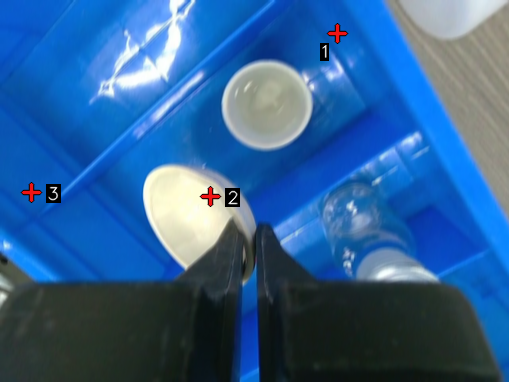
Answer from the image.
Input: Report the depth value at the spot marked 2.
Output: Approximately 14.1 centimeters.
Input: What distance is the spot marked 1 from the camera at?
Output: Approximately 15.4 centimeters.
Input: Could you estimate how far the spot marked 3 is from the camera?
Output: Approximately 17.5 centimeters.
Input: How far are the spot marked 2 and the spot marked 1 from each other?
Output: Approximately 10.2 centimeters.
